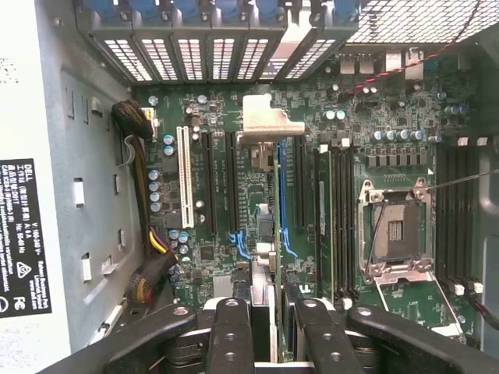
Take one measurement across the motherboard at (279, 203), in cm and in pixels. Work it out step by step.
Physical size ≈ 30.8 cm
Edges: (151, 206), (472, 199)
Apparent size = √((472 − 151)² + (206 − 199)²) = 321 px
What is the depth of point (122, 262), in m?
0.214
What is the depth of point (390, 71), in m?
0.242
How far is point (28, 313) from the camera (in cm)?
12.6
